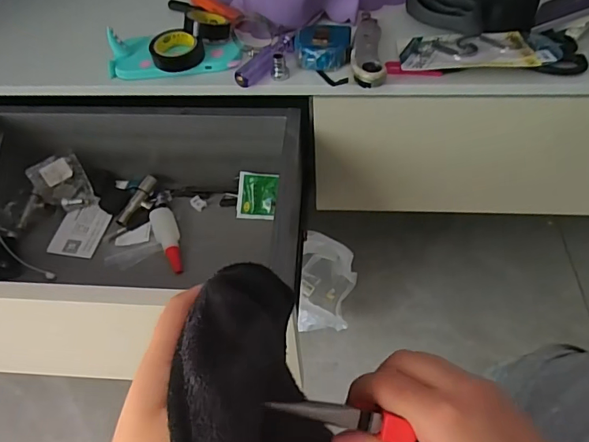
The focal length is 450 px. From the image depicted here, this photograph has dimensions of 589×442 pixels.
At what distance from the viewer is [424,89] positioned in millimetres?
543

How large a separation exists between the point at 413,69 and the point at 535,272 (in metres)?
0.56

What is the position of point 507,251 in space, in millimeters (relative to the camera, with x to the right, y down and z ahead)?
(437, 63, 933)

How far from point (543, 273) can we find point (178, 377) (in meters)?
0.87

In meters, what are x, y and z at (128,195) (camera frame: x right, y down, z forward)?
(-0.253, -0.039, 0.695)

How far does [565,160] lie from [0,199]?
0.81 m

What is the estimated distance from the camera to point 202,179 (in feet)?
2.38

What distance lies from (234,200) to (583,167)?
511 mm

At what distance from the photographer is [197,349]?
0.20m

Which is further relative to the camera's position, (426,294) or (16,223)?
(426,294)

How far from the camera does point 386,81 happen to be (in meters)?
0.53

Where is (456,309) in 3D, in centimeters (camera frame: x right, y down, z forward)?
(30.4, 16.6, 85.5)

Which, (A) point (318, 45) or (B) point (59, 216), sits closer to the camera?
(A) point (318, 45)

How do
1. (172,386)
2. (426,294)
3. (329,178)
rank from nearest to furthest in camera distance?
(172,386) < (329,178) < (426,294)

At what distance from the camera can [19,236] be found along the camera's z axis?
0.66 metres

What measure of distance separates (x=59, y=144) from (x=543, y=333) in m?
0.84

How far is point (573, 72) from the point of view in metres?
0.52

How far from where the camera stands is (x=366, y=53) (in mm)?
532

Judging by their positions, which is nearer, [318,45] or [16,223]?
[318,45]

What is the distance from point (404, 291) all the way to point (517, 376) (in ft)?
1.10

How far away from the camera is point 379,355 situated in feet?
2.62

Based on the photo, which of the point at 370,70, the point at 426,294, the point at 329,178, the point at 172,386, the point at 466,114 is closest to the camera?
the point at 172,386

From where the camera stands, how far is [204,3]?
647 millimetres
